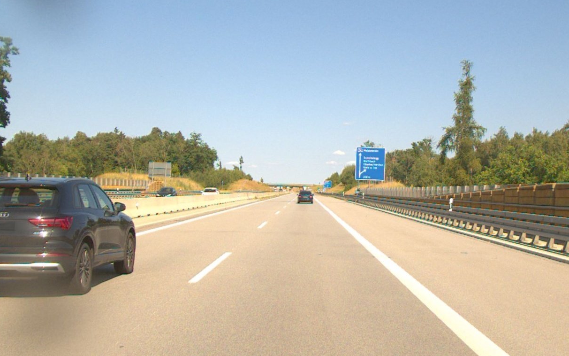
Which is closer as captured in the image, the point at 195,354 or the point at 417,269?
the point at 195,354

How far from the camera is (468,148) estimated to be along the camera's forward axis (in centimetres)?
6516

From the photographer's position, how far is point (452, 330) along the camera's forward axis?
813 cm

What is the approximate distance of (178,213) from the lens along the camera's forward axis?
131 feet

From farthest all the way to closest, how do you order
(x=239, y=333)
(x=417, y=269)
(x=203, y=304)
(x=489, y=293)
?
(x=417, y=269) → (x=489, y=293) → (x=203, y=304) → (x=239, y=333)

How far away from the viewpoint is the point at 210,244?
2054 centimetres

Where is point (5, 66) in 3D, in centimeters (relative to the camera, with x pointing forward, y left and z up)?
(5985, 2154, 816)

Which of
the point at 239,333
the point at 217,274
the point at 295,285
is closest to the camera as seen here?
the point at 239,333

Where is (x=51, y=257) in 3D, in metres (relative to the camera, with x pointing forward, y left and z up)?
(9.27, 2.80, -0.92)

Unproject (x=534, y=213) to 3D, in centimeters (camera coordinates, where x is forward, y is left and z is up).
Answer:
(2552, -857, -115)

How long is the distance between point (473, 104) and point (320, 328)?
60.3 m

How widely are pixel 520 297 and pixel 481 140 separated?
53.9 metres

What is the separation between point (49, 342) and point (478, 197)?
1134 inches

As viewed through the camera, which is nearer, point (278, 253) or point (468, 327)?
point (468, 327)

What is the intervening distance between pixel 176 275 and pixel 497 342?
22.9ft

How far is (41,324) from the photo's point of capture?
8484mm

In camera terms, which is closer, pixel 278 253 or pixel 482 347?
pixel 482 347

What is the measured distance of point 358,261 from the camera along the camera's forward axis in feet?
53.4

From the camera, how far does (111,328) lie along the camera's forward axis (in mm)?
8272

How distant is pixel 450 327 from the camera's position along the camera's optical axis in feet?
27.8

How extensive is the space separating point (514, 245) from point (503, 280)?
28.1ft

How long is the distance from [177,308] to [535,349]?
448 cm

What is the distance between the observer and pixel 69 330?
8.03 metres
